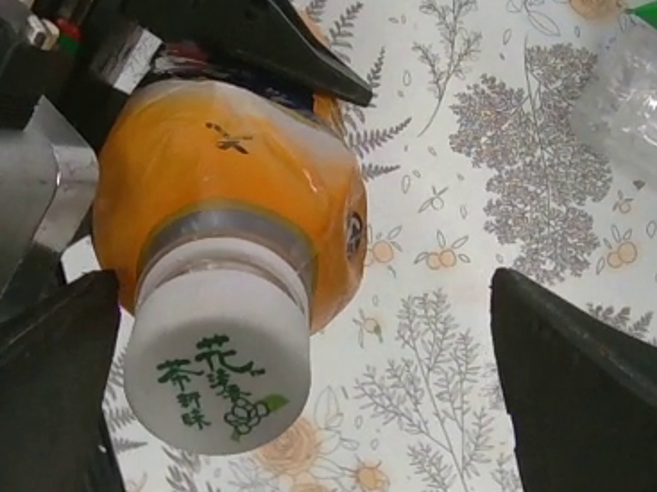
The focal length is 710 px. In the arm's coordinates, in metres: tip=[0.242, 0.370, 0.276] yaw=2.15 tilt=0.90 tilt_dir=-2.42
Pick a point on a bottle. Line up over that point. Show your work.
Bottle: at (231, 192)
Spot straight below the gripper: (303, 286)
Gap right in the image ≈ -0.012 m
Gap up in the image ≈ 0.020 m
Image right, in the arm's axes = (cos(yaw), sin(yaw)) = (cos(2.15), sin(2.15)) = (-0.547, 0.837)
Image up, in the arm's axes = (-sin(yaw), cos(yaw)) = (-0.837, -0.547)
Move = gap right × image right + gap up × image up = -0.012 × (-0.547, 0.837) + 0.020 × (-0.837, -0.547) = (-0.010, -0.021) m
Goal = tip + move = (0.242, 0.370) + (-0.010, -0.021) = (0.232, 0.349) m
Distance to move = √((-0.010)² + (-0.021)²) = 0.023 m
Already lined up (within 0.02 m)? 0.023 ≥ 0.02, so no
